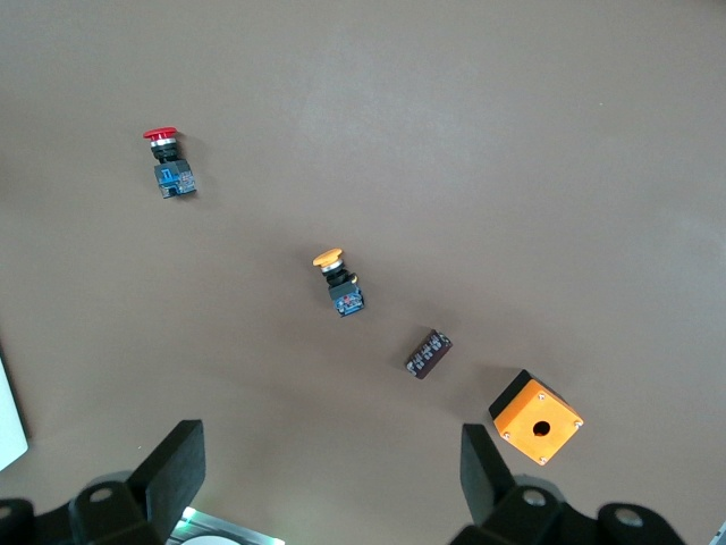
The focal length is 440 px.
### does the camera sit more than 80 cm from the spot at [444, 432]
nope

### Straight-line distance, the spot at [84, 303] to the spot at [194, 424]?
54.1 cm

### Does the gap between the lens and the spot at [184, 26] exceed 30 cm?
yep

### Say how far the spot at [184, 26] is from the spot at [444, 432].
61.0 cm

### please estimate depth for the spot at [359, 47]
50.9 cm

